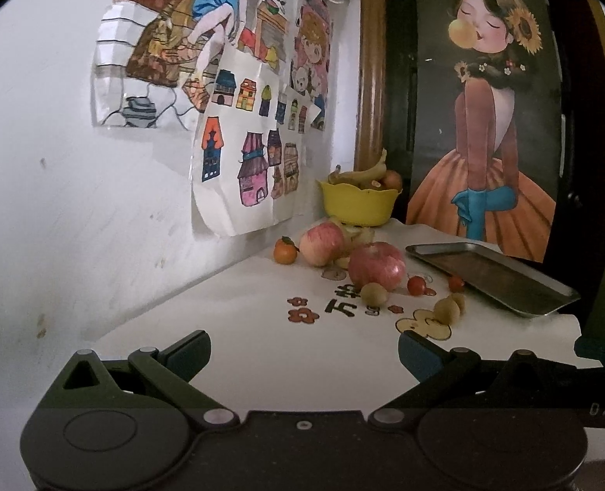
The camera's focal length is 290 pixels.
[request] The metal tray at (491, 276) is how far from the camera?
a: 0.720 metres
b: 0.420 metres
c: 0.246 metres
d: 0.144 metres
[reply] b
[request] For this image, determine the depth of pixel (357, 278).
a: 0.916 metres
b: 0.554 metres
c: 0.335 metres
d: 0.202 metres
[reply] c
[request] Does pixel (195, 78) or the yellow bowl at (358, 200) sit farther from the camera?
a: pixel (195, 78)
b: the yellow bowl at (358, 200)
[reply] b
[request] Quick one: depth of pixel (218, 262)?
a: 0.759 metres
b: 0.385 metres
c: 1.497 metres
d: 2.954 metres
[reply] b
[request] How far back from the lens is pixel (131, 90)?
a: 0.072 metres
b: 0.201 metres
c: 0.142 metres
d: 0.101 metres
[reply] b
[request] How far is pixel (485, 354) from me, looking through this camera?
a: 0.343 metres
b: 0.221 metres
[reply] b
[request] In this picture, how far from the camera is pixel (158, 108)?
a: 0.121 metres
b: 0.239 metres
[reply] b
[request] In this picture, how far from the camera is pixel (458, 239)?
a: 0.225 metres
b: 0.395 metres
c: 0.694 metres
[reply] c
